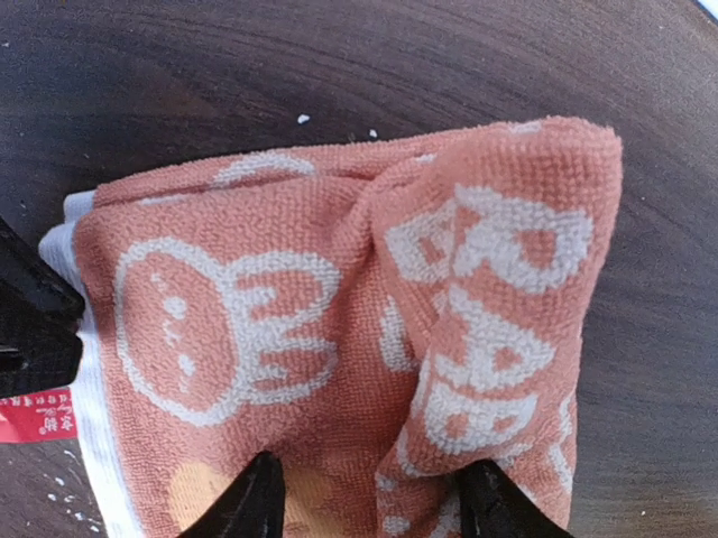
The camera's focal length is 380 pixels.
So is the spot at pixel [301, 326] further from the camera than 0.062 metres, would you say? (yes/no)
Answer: yes
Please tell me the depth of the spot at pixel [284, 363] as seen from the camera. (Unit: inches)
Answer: about 3.4 inches
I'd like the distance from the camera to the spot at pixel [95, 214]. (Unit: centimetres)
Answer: about 8.5 centimetres
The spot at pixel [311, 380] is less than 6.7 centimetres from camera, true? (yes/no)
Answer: no
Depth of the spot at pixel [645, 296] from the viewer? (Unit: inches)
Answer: about 4.5 inches
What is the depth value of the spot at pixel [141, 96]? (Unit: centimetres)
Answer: about 10.5 centimetres
